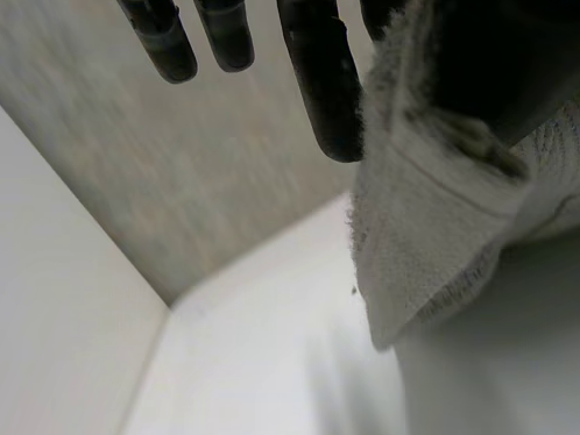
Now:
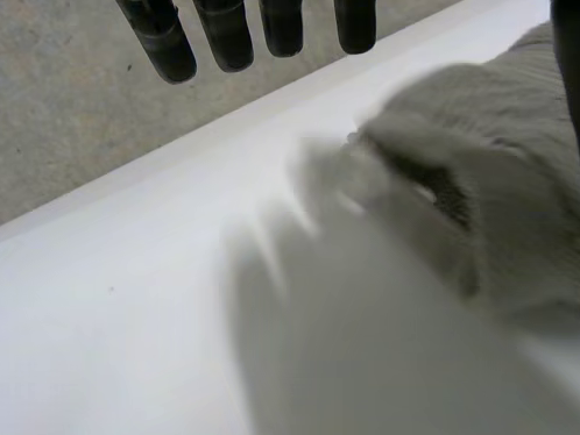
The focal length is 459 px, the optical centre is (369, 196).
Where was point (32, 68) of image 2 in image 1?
[264, 139]
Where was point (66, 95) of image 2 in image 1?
[286, 157]
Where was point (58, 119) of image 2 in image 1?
[280, 175]
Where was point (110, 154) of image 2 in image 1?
[314, 199]
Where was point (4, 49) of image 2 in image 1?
[247, 128]
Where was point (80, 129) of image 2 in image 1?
[295, 182]
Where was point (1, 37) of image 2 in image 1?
[246, 120]
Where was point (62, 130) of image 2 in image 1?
[282, 184]
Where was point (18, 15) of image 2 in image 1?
[257, 103]
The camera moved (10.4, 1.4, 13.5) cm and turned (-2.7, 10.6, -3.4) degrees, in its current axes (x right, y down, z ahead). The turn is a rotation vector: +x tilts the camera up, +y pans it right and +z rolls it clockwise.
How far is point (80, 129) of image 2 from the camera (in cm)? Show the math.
In image 1: (295, 182)
Lens distortion: small
Corrected for the turn = (295, 182) rotated by (2.7, -10.6, 3.4) degrees = (206, 152)
Shift in x = 206 - 80 = 126 px
Pixels from centre = 206 - 369 = -163 px
Depth = (focal length × move right - pixels from centre × move ahead) / shift = (459 × 10.4 - (-163) × 13.5) / 126 = (4773.6 - (-2200.5)) / 126 = 6974.1 / 126 = 55.4 cm
